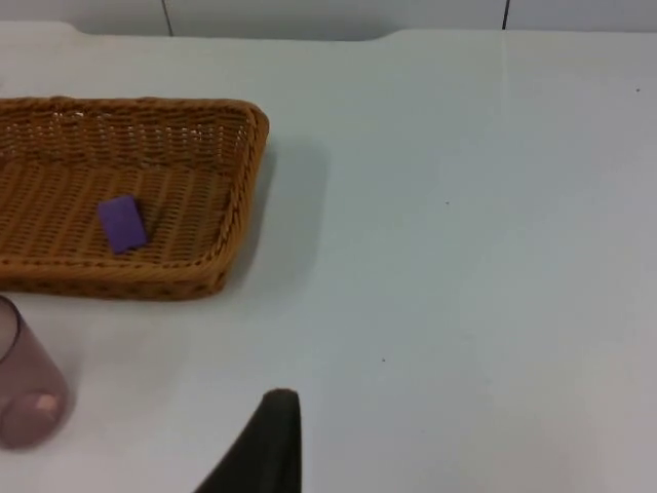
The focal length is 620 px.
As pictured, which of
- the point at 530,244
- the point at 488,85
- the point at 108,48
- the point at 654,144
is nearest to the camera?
the point at 530,244

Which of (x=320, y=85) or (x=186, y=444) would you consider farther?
(x=320, y=85)

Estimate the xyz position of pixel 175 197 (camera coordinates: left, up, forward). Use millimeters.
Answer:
(136, 59, 558)

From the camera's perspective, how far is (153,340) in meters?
0.466

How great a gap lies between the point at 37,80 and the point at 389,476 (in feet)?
1.949

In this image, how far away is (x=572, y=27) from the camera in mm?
723

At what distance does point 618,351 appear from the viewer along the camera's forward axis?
1.444ft

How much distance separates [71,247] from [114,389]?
0.147 metres

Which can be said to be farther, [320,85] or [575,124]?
[320,85]

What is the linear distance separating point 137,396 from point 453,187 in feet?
1.044

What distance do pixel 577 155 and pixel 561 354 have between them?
0.739ft

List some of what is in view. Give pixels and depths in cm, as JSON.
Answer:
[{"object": "basket", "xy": [241, 196], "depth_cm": 48.5}, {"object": "block", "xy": [121, 222], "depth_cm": 49.8}]

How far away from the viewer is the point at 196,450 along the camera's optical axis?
0.407 m

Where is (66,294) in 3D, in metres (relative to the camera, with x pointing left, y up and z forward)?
(0.204, -0.023, 0.492)

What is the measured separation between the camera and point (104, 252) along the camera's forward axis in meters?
0.519

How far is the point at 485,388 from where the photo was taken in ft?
1.398

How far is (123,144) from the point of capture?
0.577 metres

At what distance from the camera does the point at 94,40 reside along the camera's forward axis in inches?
30.19
